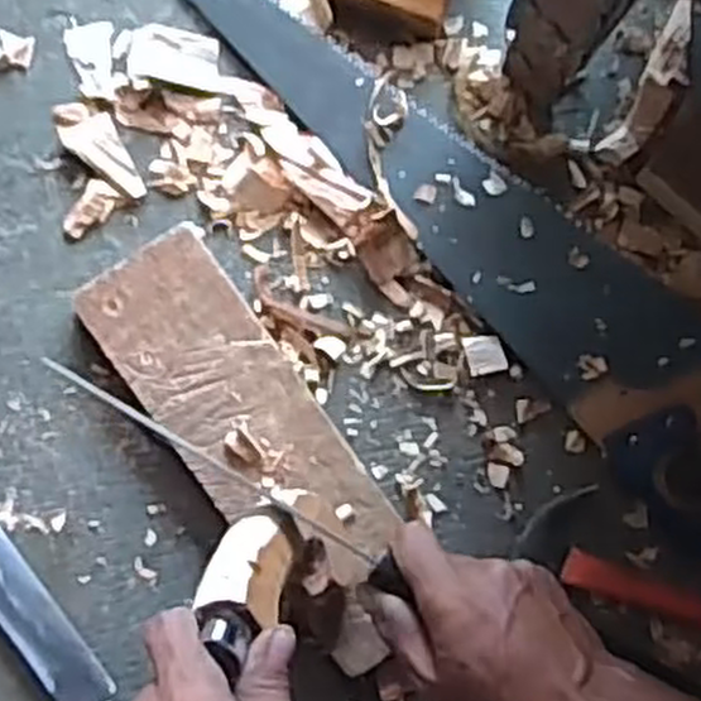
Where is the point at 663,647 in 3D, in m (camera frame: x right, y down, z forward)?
(0.199, 0.189, 0.601)

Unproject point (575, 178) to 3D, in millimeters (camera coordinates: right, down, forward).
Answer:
(144, -109, 634)

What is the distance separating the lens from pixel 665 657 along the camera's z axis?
598mm

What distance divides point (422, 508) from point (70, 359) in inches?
8.95

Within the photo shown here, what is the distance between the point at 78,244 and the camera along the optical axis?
629 mm

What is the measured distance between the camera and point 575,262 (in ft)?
1.986

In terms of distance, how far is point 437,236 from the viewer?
2.022 feet

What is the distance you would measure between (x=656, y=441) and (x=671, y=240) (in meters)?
0.134

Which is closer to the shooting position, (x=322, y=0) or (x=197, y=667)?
(x=197, y=667)

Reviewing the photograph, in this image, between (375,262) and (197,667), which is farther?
(375,262)

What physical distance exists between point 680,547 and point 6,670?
1.359ft

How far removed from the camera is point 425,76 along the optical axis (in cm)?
63.8

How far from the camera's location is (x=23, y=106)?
637 mm

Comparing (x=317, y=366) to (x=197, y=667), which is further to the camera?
(x=317, y=366)

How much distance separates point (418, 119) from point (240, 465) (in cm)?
23.6

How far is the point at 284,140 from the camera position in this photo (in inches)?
24.57

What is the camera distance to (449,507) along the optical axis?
61.1 centimetres

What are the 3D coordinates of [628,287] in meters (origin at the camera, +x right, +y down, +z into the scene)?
(0.171, -0.039, 0.602)

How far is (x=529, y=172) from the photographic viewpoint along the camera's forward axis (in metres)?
0.633

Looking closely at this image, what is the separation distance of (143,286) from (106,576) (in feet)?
0.569

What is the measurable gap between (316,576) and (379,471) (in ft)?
0.314
